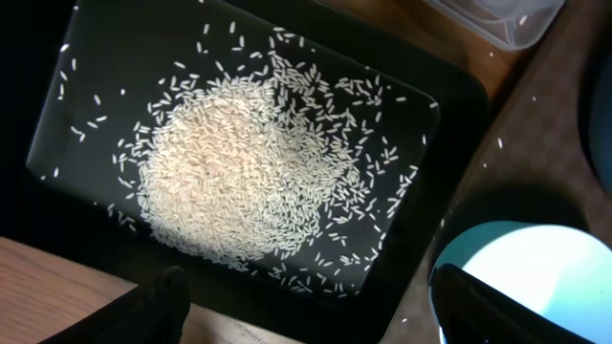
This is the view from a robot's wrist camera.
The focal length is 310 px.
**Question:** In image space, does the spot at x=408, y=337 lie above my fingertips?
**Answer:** no

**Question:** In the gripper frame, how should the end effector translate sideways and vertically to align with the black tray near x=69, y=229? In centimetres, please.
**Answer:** 15.4 centimeters left, 4.9 centimeters down

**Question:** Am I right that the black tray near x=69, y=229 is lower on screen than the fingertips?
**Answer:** no

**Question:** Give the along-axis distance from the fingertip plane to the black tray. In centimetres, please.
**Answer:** 9.1 centimeters

